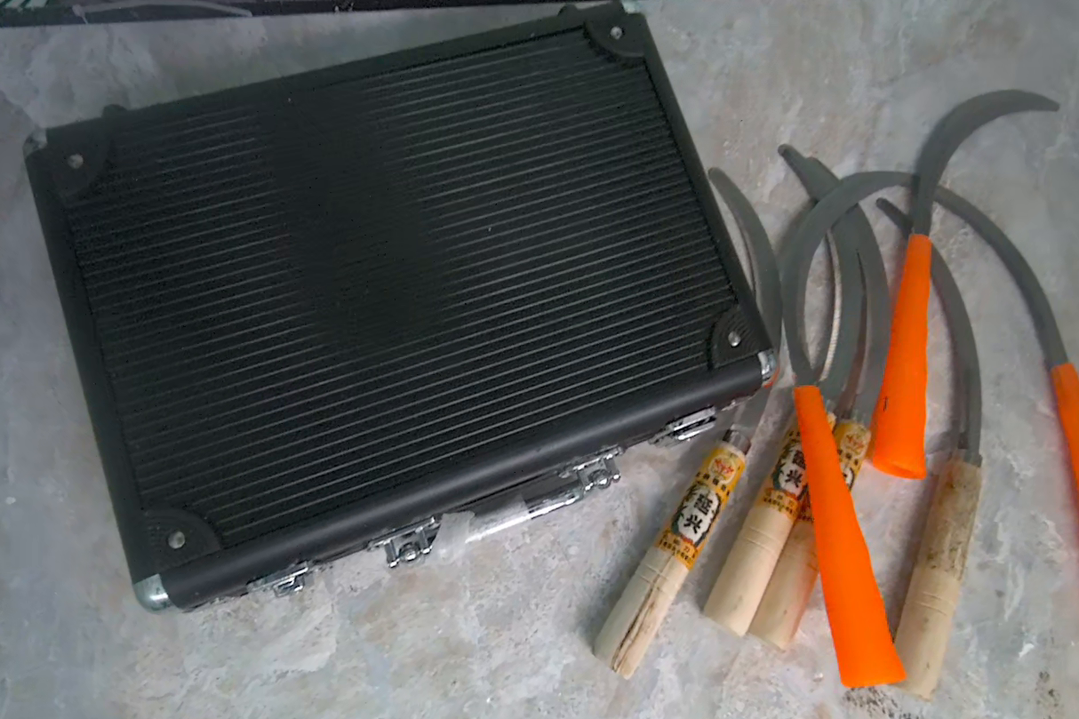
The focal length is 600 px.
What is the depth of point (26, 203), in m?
0.31
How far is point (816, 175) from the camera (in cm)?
38.4
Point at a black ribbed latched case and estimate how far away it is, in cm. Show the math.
Location: (402, 282)
Opposite edges: (83, 380), (704, 176)
Apparent size = √((704 − 83)² + (380 − 176)²) = 654 px
True size ≈ 29.1 cm
Depth = focal length × true size / apparent size = 600 × 29.1 / 654 = 26.7 cm
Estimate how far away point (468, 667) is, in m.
0.31
